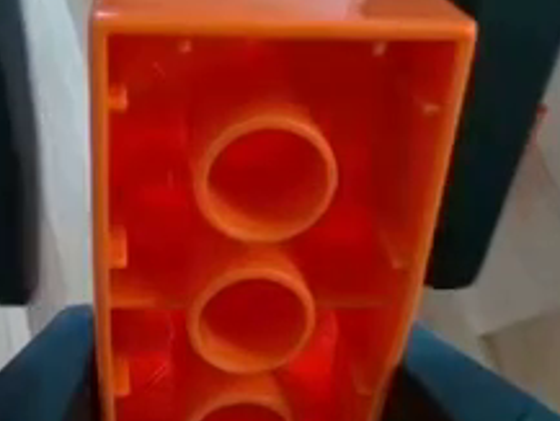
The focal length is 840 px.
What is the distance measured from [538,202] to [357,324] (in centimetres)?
20.5

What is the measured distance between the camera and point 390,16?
0.07 m

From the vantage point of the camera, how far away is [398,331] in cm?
8.5

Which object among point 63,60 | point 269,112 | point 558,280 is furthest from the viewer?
point 63,60

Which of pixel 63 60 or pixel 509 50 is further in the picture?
pixel 63 60

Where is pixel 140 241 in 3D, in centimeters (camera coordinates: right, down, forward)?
(-1.4, 0.3, 8.2)

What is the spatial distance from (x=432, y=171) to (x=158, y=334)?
3.2 cm

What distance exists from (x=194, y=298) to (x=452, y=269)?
3.2 centimetres

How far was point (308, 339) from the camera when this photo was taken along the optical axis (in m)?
0.09

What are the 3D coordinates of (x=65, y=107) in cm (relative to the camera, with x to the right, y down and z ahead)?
(-8.0, -3.8, 30.2)

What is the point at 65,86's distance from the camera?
305 millimetres

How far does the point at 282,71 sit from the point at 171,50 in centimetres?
1.0

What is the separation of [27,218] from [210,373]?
1.04 inches

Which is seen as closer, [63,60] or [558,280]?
[558,280]

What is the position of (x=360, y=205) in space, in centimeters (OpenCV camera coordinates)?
(0.7, -0.1, 8.5)

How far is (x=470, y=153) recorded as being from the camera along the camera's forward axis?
92 mm

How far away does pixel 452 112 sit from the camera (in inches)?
2.95

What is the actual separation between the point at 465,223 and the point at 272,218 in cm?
2.5

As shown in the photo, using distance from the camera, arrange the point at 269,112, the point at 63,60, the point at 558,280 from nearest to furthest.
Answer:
the point at 269,112
the point at 558,280
the point at 63,60

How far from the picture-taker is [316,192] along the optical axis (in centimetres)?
7.9

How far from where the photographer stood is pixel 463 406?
80mm

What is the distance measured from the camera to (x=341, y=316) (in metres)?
0.09

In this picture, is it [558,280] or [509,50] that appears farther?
[558,280]
